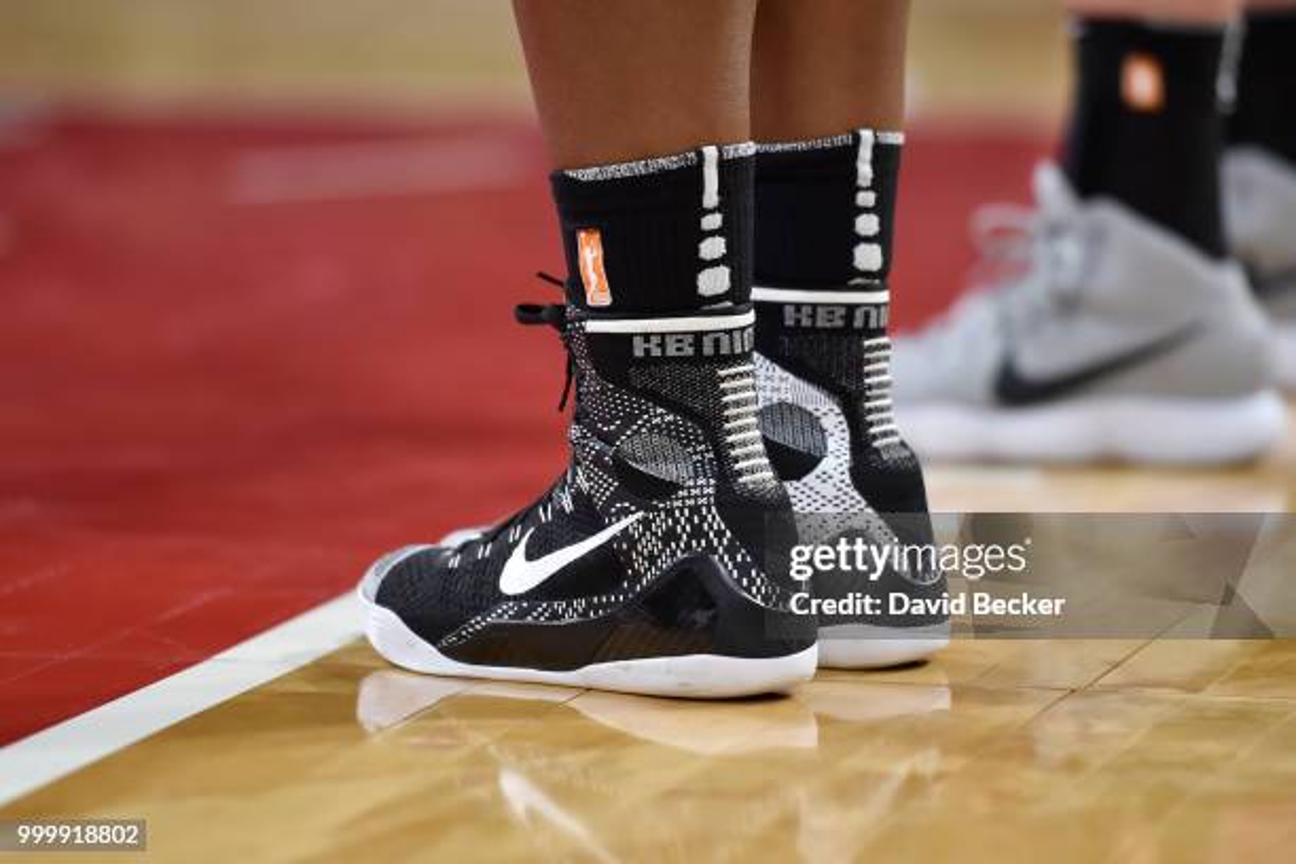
Along the camera's viewing axis, the black sock seen at (1150, 123) is 2.58 metres out.
